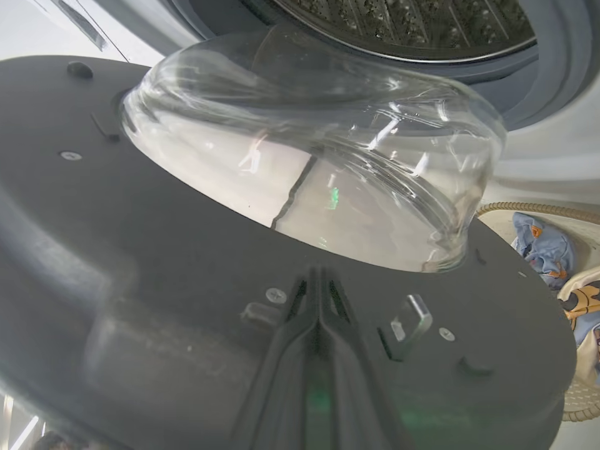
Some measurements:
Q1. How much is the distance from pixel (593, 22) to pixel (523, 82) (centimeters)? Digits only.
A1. 13.7

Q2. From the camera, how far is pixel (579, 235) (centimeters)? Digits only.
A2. 38.2

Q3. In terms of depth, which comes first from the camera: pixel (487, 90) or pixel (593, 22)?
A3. pixel (593, 22)

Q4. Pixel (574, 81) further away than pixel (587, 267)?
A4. No.

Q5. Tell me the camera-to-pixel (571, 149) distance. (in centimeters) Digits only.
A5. 25.3

